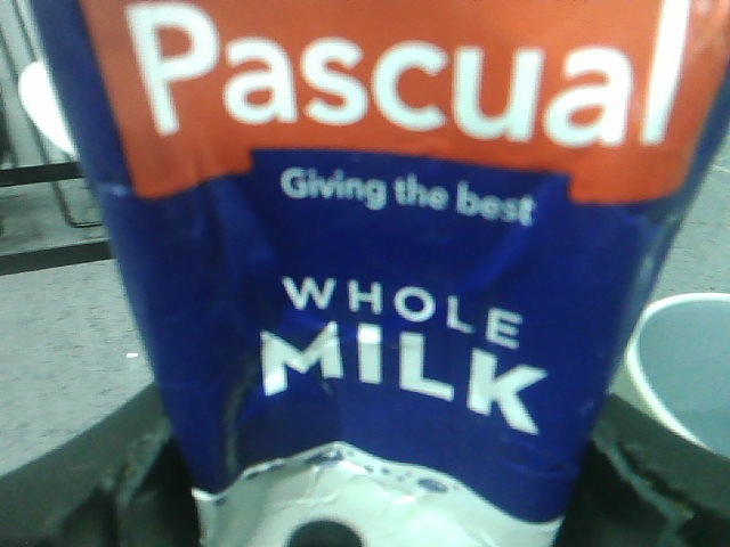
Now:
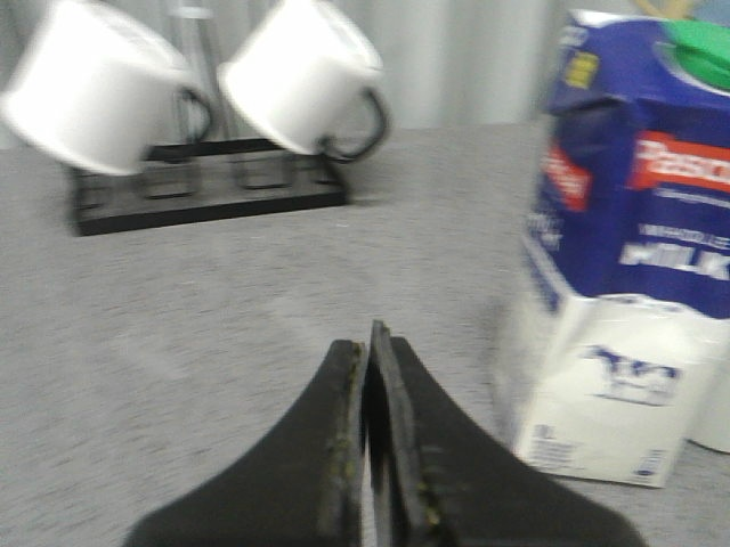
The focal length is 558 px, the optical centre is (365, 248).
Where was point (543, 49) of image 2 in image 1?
hidden
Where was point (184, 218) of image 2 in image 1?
out of view
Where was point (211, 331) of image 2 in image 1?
out of view
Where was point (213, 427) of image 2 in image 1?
out of view
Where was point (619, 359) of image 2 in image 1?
out of view
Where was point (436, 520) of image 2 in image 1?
on the gripper
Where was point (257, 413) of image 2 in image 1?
out of view
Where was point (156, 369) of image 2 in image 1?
out of view
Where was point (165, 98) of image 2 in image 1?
out of view
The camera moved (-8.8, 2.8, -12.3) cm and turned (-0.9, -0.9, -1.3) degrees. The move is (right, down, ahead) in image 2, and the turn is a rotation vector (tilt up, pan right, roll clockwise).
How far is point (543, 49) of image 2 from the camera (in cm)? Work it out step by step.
Same point in image 1: hidden, so can't triangulate
Depth by eye ≈ 68.6 cm
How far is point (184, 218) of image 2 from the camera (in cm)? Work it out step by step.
Same point in image 1: out of view, so can't triangulate
Depth by eye ≈ 45.8 cm
